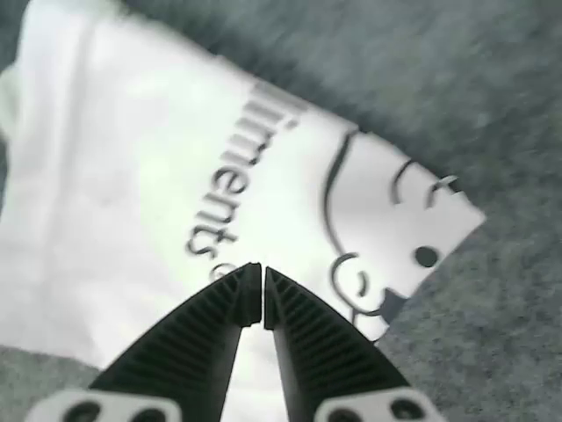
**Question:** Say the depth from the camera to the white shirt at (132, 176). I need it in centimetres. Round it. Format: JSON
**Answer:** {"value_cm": 16}

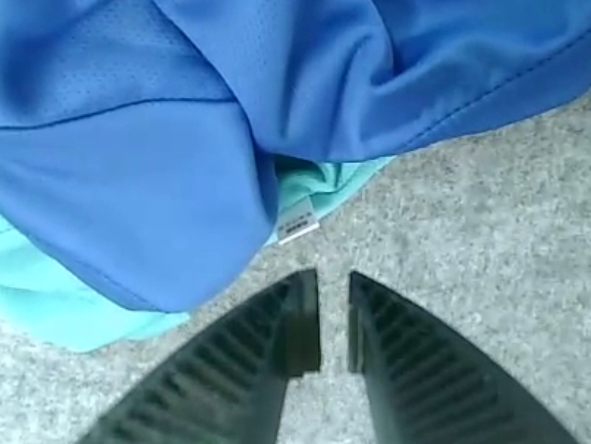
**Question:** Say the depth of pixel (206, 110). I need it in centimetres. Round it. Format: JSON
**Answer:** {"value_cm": 16}

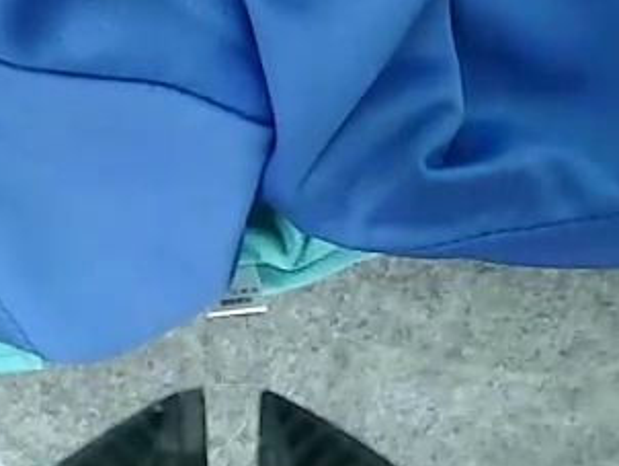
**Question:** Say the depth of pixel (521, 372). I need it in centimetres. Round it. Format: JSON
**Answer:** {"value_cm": 23}

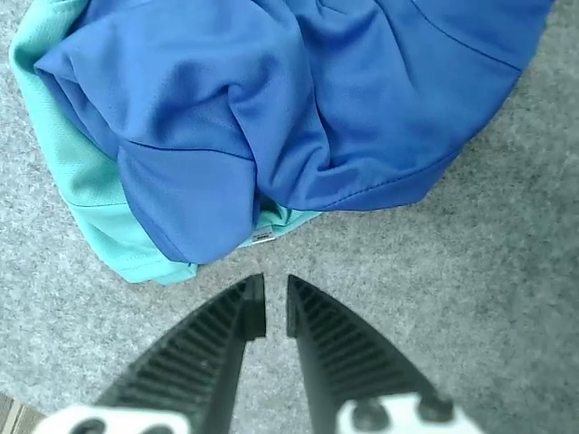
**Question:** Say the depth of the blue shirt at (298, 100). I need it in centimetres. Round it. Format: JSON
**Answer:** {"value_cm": 20}

